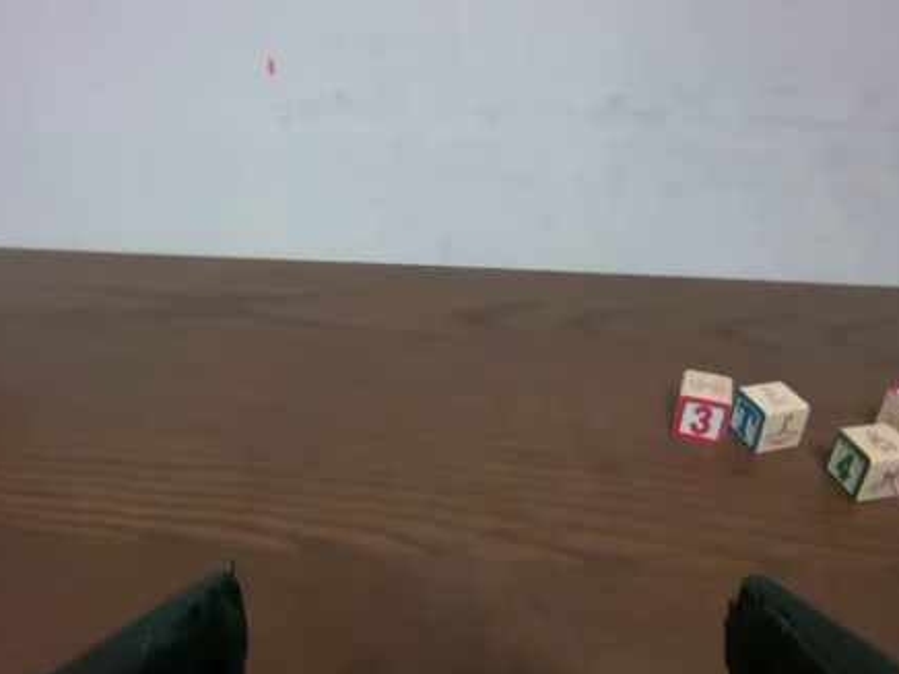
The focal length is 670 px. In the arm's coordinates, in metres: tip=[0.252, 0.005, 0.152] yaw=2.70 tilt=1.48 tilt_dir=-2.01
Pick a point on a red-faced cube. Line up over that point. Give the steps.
Red-faced cube: at (706, 388)
Going straight down, the gripper lands: below the image
Offset right in the image ~ 0.130 m
Offset up in the image ~ 0.266 m
Image right, in the arm's axes = (cos(yaw), sin(yaw)) = (cos(2.70), sin(2.70)) = (-0.904, 0.427)
Image up, in the arm's axes = (-sin(yaw), cos(yaw)) = (-0.427, -0.904)
Move = offset right * image right + offset up * image up = 0.130 * (-0.904, 0.427) + 0.266 * (-0.427, -0.904) = (-0.231, -0.185) m
Target = tip + move = (0.252, 0.005) + (-0.231, -0.185) = (0.021, -0.180) m
Distance to move = sqrt((-0.231)**2 + (-0.185)**2) = 0.296 m
Lined up to begin with (within 0.02 m)? 0.296 >= 0.02, so no
